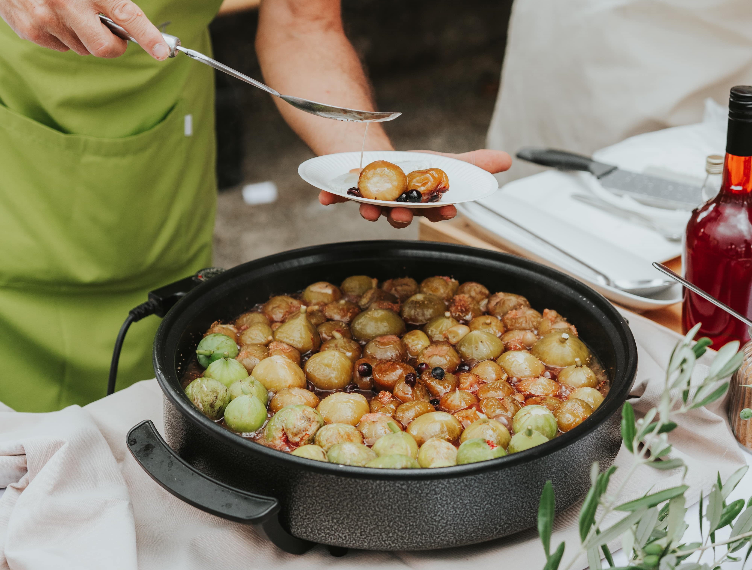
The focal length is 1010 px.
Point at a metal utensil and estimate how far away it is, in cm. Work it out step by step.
Position in the image: (291, 100)
Endpoints: (99, 19), (390, 120)
Size in the image = √((390 − 99)² + (120 − 19)²) = 308 px
Actual size ≈ 29.3 cm
Distance from the camera = focal length × actual size ÷ size in the image = 1010 × 29.3 ÷ 308 = 96.1 cm
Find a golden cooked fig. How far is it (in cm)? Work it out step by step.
Position in the image: (377, 324)
Endpoints: (350, 327), (404, 321)
Size in the image = √((404 − 350)² + (327 − 321)²) = 54 px
Actual size ≈ 5.4 cm
Distance from the camera = focal length × actual size ÷ size in the image = 1010 × 5.4 ÷ 54 = 101.0 cm
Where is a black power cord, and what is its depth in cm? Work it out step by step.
Position in the image: (155, 308)
Endpoints: (107, 393), (208, 267)
Size in the image = √((208 − 107)² + (393 − 267)²) = 161 px
Actual size ≈ 16.2 cm
Distance from the camera = focal length × actual size ÷ size in the image = 1010 × 16.2 ÷ 161 = 101.6 cm
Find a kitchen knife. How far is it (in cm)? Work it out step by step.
Position in the image: (621, 179)
Endpoints: (520, 149), (701, 202)
Size in the image = √((701 − 520)² + (202 − 149)²) = 189 px
Actual size ≈ 24.1 cm
Distance from the camera = focal length × actual size ÷ size in the image = 1010 × 24.1 ÷ 189 = 128.8 cm
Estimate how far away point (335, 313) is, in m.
1.043
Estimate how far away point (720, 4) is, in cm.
159.9
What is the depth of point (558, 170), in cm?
139.0
